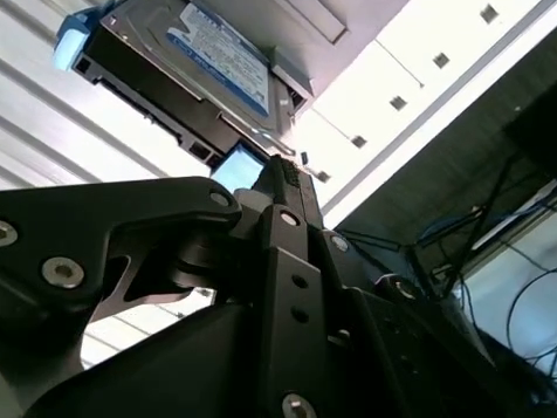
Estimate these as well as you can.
larger camera distance the surface at (412, 28) or the disk at (212, 50)	the surface at (412, 28)
the surface at (114, 101) depth (from camera)	33.2 cm
camera depth of the surface at (231, 45)	26.2 cm
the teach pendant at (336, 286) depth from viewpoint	teach pendant not found
